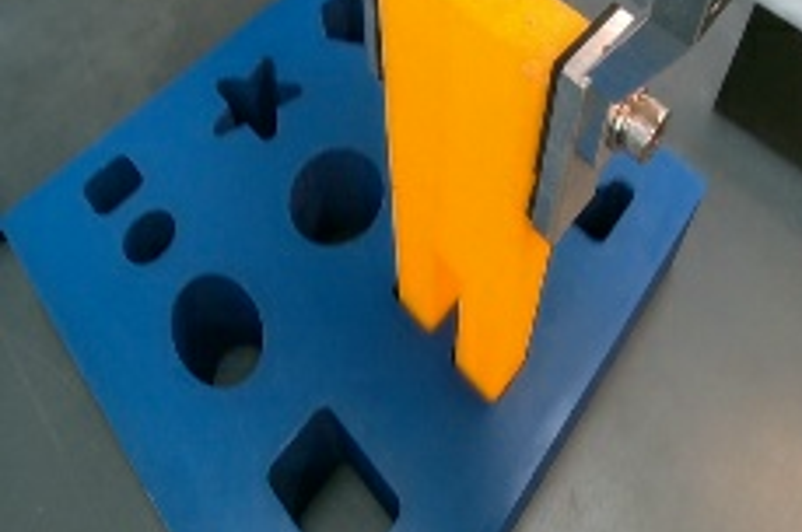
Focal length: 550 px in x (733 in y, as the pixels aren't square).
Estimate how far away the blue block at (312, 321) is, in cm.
23.2
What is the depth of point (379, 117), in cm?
26.9
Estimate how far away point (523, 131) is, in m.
0.122
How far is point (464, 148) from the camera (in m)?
0.141
